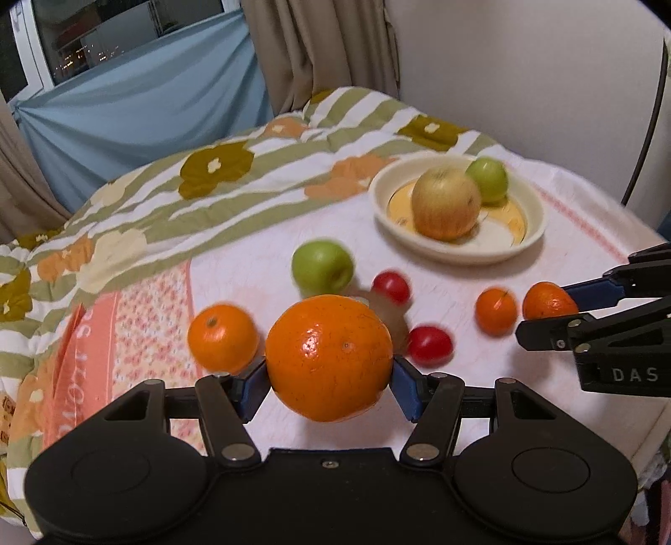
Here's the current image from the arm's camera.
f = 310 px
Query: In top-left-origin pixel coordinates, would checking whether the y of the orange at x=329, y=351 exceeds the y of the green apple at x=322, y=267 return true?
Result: Yes.
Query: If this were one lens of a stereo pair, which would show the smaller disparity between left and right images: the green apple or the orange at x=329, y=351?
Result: The green apple.
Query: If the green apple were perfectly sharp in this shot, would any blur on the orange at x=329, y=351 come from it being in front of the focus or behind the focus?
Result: In front of the focus.
